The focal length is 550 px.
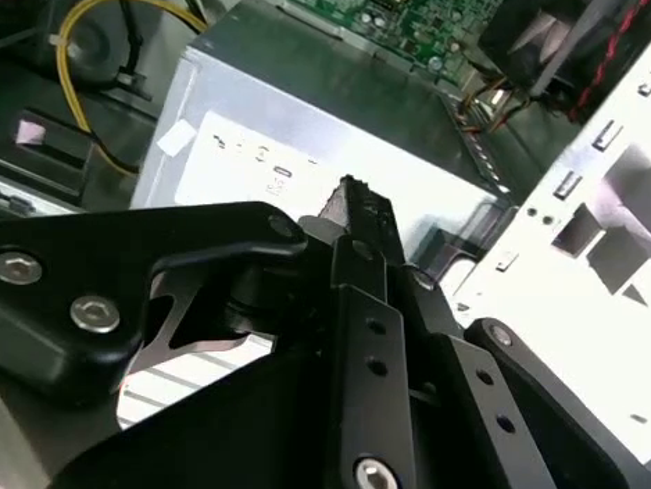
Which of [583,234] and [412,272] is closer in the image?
[412,272]

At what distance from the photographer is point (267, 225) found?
0.115 meters

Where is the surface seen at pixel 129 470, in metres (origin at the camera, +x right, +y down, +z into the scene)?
(-0.022, 0.025, 0.060)

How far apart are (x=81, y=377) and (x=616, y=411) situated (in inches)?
21.61

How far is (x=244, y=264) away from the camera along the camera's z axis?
0.108m

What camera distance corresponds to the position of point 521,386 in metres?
0.111

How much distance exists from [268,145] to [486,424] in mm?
154

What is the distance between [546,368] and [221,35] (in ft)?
0.593

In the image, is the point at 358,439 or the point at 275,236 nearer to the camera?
the point at 358,439

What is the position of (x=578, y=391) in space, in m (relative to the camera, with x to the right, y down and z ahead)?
(0.227, 0.131, 0.493)

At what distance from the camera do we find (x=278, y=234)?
114mm

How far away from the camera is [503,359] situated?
115mm

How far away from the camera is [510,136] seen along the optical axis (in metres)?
0.271

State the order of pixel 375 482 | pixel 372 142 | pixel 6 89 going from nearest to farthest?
pixel 375 482 < pixel 372 142 < pixel 6 89

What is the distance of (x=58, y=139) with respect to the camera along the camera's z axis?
22.1cm

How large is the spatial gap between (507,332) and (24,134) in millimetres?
198

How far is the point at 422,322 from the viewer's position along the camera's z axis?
112 mm

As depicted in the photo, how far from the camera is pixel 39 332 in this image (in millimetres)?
69

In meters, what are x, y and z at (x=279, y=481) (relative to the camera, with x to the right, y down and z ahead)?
(-0.006, 0.029, 0.068)

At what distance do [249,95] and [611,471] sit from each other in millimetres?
165

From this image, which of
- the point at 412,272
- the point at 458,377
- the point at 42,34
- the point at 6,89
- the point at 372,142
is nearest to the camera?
the point at 458,377
